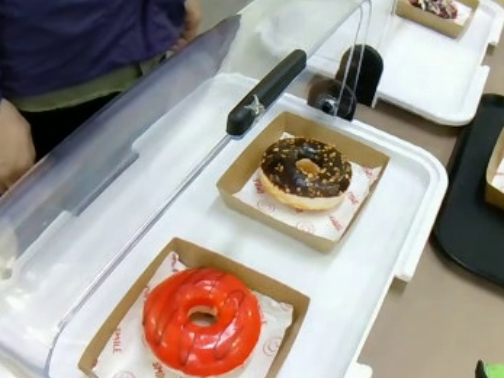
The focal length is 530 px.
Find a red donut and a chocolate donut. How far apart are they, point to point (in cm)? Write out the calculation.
Red donut: pixel (192, 348), depth ≈ 37.9 cm
Chocolate donut: pixel (305, 172), depth ≈ 52.6 cm
Offset across the image ≈ 16.9 cm
Depth offset = 52.6 - 37.9 = 14.7 cm
Distance = sqrt(offset across the image^2 + depth offset^2) = sqrt(16.9^2 + 14.7^2) = 22.4 cm
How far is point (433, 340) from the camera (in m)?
0.451
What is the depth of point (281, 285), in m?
0.433
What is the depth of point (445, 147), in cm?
63.2
